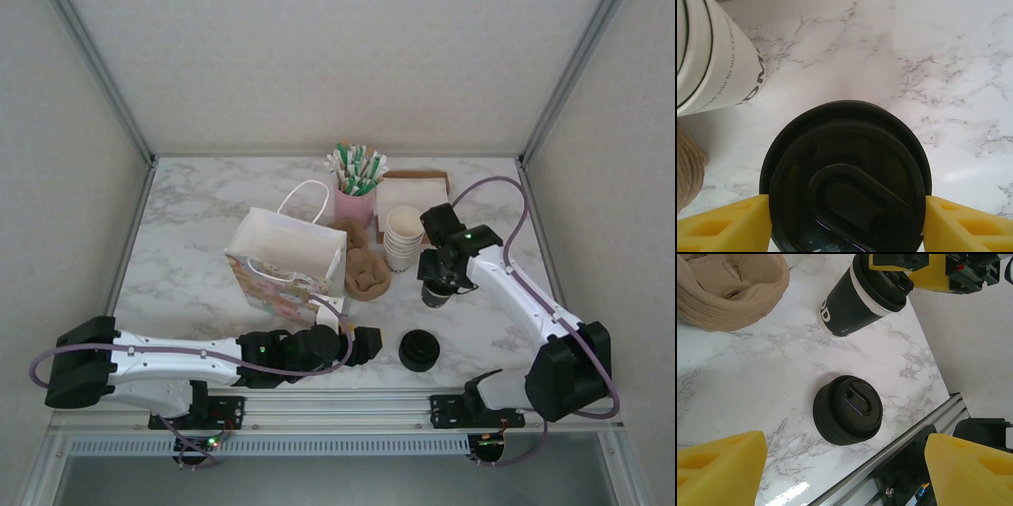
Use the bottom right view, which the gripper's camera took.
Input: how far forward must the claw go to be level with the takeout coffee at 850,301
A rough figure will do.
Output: 20 cm
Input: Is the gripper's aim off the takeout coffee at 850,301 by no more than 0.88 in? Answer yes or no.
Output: no
